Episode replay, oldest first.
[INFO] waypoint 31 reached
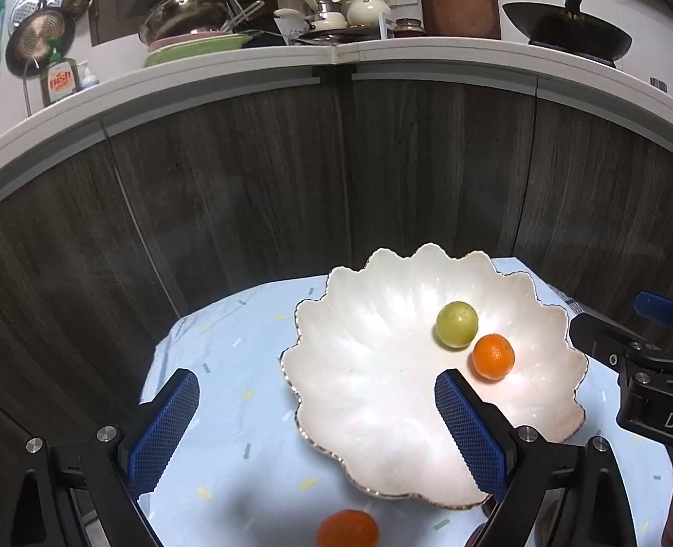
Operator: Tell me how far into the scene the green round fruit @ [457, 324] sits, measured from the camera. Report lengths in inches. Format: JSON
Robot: {"estimate_in": 11.3}
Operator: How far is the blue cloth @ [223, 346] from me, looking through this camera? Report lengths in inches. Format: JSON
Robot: {"estimate_in": 13.0}
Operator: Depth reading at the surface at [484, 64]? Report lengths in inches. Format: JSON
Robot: {"estimate_in": 12.8}
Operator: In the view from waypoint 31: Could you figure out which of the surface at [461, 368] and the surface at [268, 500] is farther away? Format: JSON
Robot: {"estimate": "surface at [461, 368]"}
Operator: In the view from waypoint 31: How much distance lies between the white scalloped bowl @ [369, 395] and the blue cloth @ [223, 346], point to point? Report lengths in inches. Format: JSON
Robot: {"estimate_in": 7.1}
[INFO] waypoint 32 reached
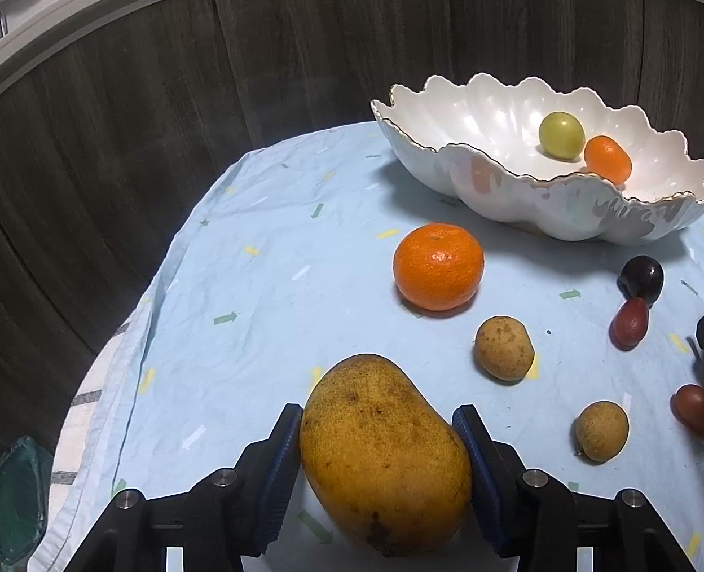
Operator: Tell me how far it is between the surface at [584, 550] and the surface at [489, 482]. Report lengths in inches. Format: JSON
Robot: {"estimate_in": 2.5}
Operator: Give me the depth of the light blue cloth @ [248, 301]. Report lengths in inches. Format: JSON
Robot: {"estimate_in": 7.7}
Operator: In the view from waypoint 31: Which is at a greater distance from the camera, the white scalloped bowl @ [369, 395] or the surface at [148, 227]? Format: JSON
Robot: {"estimate": "surface at [148, 227]"}
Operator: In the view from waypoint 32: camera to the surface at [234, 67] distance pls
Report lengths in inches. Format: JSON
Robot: {"estimate_in": 16.0}
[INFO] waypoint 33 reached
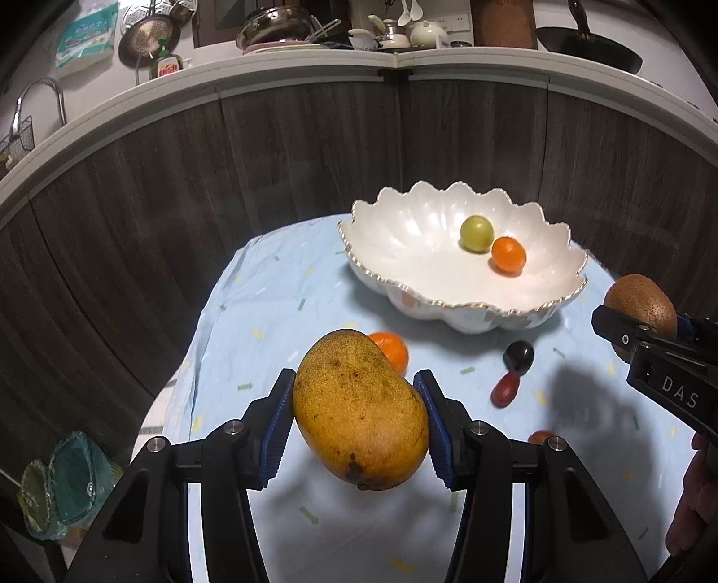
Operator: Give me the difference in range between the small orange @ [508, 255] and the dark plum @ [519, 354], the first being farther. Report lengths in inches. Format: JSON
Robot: {"estimate_in": 3.4}
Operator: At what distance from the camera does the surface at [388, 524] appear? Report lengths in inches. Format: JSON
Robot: {"estimate_in": 5.3}
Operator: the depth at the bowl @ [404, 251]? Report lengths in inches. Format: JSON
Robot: {"estimate_in": 14.0}
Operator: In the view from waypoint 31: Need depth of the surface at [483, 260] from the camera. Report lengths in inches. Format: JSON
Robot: {"estimate_in": 12.9}
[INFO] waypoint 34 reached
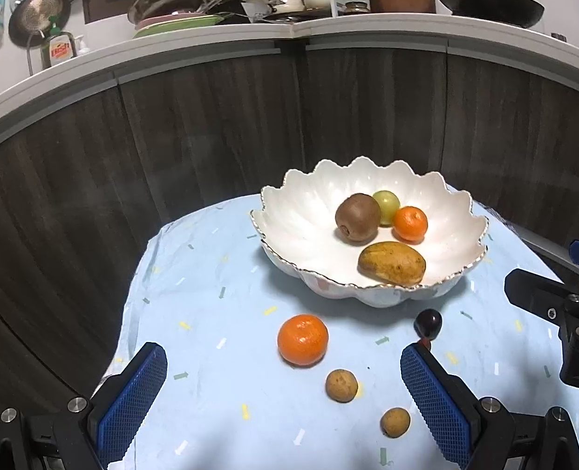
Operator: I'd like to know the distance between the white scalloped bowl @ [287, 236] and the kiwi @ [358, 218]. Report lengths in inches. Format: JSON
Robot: {"estimate_in": 3.7}
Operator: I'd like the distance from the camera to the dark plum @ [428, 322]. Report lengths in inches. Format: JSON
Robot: {"estimate_in": 9.4}
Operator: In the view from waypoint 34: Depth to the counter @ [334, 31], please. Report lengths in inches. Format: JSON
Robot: {"estimate_in": 20.3}
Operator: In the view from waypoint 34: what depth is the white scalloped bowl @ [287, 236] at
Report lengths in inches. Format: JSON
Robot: {"estimate_in": 14.6}
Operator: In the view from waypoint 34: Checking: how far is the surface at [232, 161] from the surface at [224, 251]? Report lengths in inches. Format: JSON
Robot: {"estimate_in": 12.3}
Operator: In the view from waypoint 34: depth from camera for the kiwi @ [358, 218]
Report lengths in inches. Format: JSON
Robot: {"estimate_in": 13.5}
